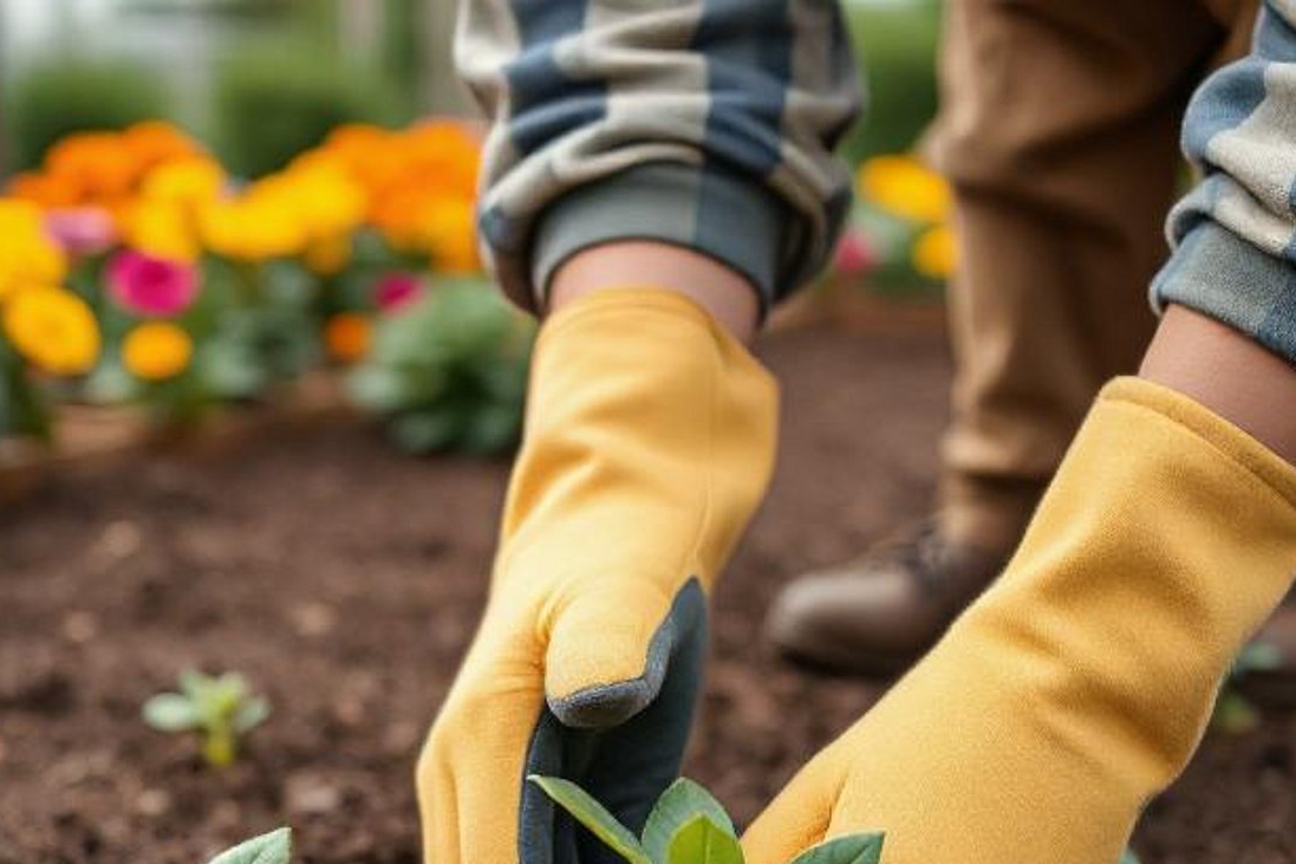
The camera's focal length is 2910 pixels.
- the brown shoe located at <880, 605> to the yellow gardening glove located at <1010, 790> straight line (cm): 48.2
- the yellow gardening glove located at <1010, 790>-to-brown shoe located at <880, 605> depth gap (cm): 47.3
- farther from lens, the point at <1252, 434> or the point at <842, 634>: point at <842, 634>
- point-to-point distance the point at <554, 187>–the point at <1252, 434> (cm): 30.0
- depth of the point at <554, 187> (cm): 107.2
- the point at <1085, 707> observed depth (cm): 91.3
